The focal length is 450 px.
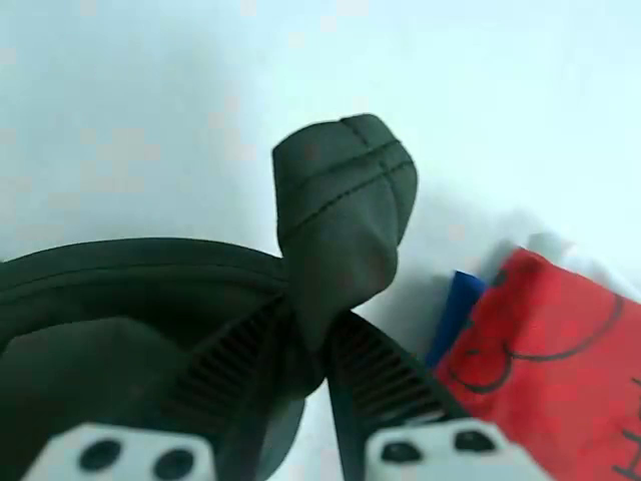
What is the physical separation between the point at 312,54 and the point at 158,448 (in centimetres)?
20.9

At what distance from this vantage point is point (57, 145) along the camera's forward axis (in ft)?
0.73

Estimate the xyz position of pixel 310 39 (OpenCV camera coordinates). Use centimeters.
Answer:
(-1.0, -10.5, 23.6)

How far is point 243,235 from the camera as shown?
0.757 feet

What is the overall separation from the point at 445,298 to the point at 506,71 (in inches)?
5.02

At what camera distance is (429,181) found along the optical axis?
0.791ft

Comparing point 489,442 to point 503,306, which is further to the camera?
point 503,306

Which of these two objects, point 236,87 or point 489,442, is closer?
point 489,442

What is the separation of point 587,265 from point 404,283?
85mm

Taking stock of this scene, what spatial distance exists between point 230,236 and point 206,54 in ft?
0.31

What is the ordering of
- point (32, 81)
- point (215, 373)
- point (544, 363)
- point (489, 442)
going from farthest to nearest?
point (32, 81) > point (544, 363) > point (215, 373) > point (489, 442)

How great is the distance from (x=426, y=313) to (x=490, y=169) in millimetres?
85

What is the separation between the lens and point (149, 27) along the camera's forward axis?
227 millimetres

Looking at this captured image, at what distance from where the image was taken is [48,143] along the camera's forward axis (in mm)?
221

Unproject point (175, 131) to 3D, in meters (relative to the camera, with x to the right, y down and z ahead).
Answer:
(-0.078, -0.055, 0.228)

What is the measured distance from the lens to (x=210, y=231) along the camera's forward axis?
9.02 inches

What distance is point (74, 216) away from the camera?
222 millimetres

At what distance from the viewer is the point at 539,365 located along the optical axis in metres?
0.17

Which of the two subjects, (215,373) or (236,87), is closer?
(215,373)

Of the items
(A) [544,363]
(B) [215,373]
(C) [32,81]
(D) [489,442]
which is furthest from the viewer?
(C) [32,81]

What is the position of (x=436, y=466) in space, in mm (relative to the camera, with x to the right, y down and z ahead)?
(17, 35, 71)

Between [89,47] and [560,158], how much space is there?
0.25 m

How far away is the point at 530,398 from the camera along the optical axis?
0.17 meters
